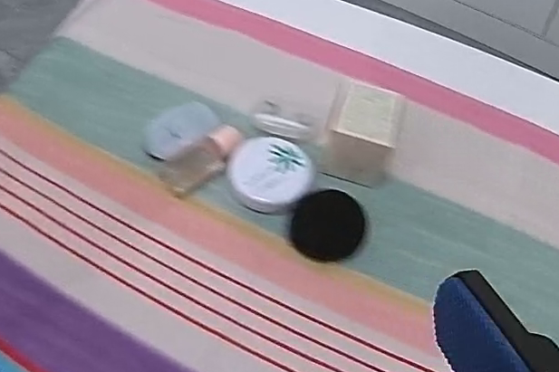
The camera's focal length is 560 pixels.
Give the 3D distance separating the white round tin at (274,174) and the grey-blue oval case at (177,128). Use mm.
about 81 mm
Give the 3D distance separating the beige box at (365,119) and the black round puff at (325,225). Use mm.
about 76 mm
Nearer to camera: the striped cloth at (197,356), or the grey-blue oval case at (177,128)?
the striped cloth
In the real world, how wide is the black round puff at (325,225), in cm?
about 5.3 cm
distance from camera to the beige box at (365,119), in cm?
about 36.2 cm
